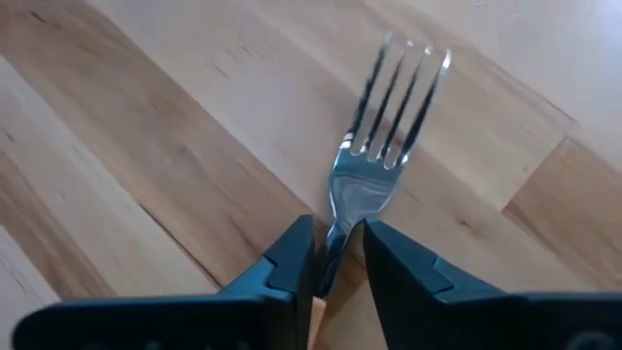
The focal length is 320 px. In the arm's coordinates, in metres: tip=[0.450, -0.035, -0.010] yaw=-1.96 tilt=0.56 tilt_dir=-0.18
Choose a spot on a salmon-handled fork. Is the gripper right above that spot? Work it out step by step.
Salmon-handled fork: pixel (363, 178)
Where the gripper would land: (347, 229)
Error right in the picture ≈ 0.006 m
Error up in the picture ≈ 0.018 m
Picture right, in the arm's axes = (cos(yaw), sin(yaw)) = (cos(-1.96), sin(-1.96)) = (-0.379, -0.925)
Picture up, in the arm's axes = (-sin(yaw), cos(yaw)) = (0.925, -0.379)
Move = error right × picture right + error up × picture up = 0.006 × (-0.379, -0.925) + 0.018 × (0.925, -0.379) = (0.014, -0.012) m
Goal = tip + move = (0.450, -0.035) + (0.014, -0.012) = (0.464, -0.047) m
Distance to move = √(0.014² + (-0.012)²) = 0.018 m
Lined up (within 0.02 m)? 0.018 < 0.02, so yes
